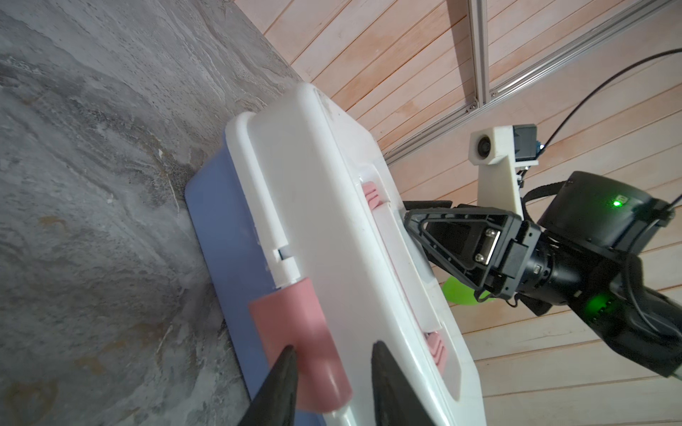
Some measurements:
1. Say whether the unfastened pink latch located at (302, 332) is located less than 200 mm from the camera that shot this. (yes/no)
yes
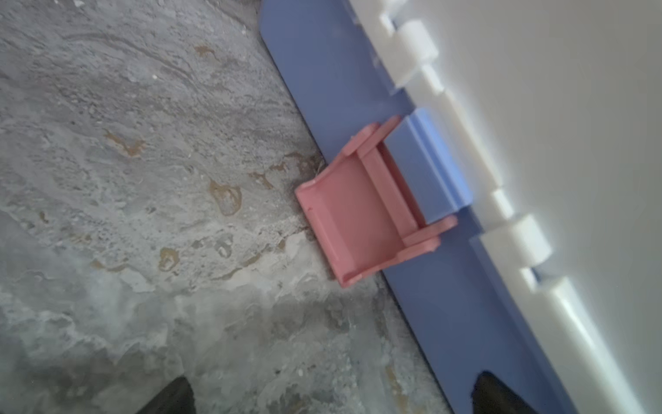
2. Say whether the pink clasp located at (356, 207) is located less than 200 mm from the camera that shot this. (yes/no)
yes
